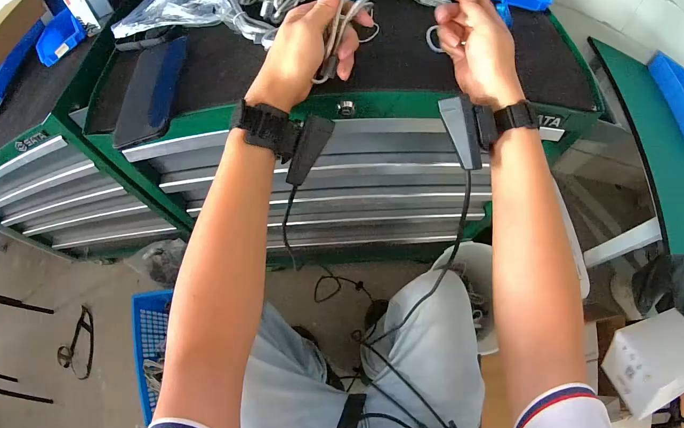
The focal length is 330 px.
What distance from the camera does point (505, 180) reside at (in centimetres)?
27.3

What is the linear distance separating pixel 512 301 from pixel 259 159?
0.25m

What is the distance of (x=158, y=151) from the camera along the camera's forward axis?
377 millimetres

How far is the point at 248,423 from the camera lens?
0.48m

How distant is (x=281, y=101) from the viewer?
0.890 ft

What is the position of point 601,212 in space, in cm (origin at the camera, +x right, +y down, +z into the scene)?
(114.5, -4.7, 112.3)

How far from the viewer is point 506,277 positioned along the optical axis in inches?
10.53

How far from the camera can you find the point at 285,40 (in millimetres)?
255

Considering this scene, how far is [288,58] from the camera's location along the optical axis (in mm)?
256

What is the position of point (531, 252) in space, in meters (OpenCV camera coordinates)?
(0.164, 0.030, 0.249)

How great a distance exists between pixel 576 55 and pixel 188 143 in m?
0.56

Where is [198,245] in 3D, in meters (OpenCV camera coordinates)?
(-0.117, 0.023, 0.248)

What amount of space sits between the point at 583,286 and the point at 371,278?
64.4 cm

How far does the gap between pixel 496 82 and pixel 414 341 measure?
43.0 centimetres

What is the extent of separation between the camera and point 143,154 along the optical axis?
1.223 ft

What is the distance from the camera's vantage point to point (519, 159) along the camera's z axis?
0.26 metres

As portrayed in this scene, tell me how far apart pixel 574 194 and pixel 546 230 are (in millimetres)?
1187
